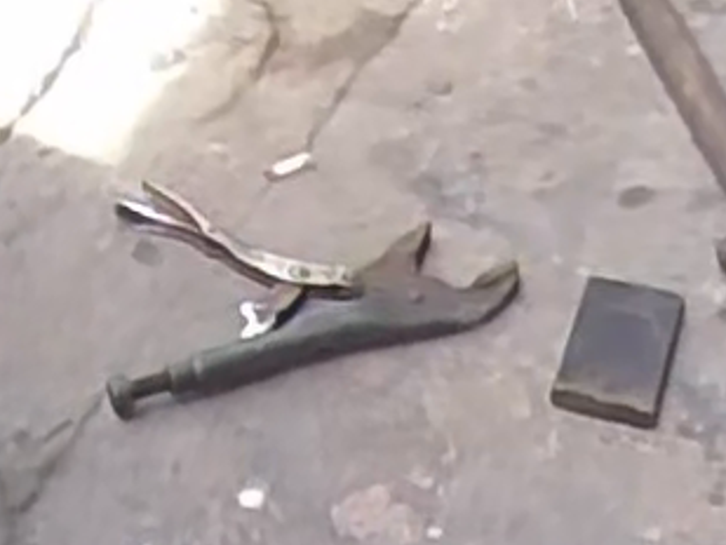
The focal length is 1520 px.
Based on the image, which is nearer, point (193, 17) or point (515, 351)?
point (515, 351)

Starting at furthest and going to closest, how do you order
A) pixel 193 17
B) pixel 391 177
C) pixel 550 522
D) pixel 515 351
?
pixel 193 17, pixel 391 177, pixel 515 351, pixel 550 522

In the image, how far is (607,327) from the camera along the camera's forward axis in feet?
2.589

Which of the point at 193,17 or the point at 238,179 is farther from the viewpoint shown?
the point at 193,17

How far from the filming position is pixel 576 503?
0.714m

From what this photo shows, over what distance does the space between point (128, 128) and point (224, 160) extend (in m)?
0.065

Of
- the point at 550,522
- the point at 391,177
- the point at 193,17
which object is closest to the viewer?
the point at 550,522

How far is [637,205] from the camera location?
862mm

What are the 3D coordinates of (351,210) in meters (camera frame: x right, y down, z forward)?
(-0.007, -0.035, 0.856)

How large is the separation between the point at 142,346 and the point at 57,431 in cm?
6.5

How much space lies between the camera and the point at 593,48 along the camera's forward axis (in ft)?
3.169

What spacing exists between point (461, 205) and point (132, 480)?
263 mm

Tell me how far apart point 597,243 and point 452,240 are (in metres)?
0.079

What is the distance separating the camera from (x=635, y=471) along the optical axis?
732 millimetres

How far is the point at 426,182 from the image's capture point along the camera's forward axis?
34.57 inches

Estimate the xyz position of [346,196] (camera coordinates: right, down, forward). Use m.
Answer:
(-0.009, -0.043, 0.865)

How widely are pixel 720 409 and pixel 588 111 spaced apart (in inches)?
9.21

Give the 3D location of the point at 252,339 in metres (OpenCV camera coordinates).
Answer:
(-0.055, 0.034, 0.761)

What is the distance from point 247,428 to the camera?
739 mm

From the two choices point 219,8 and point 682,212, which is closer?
point 682,212

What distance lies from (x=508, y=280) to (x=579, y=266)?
4.5 centimetres

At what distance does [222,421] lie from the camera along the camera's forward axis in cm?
74.2

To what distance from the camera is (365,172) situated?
0.883m
